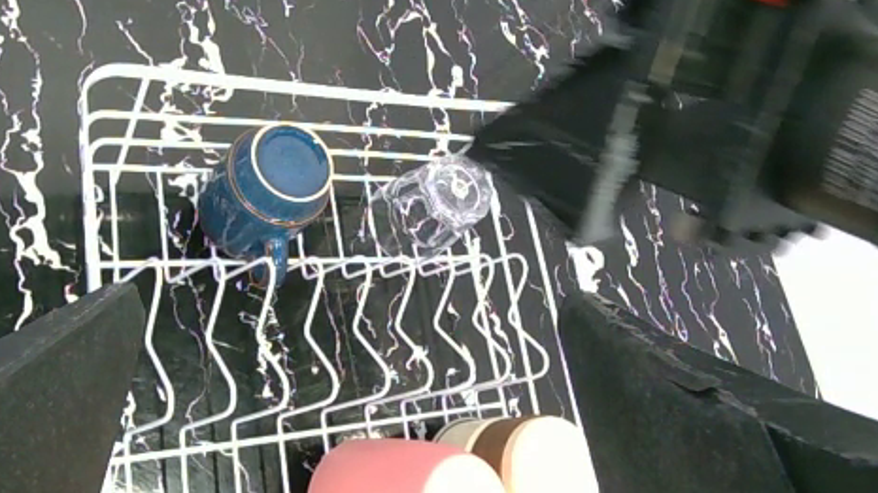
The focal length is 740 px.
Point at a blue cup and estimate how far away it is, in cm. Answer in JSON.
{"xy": [263, 195], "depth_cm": 40.2}
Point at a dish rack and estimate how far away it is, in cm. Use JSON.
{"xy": [376, 342], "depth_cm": 51.7}
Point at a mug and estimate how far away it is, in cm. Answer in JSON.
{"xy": [539, 456], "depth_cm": 41.6}
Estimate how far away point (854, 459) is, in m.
0.067
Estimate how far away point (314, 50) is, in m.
0.578
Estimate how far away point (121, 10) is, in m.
0.511
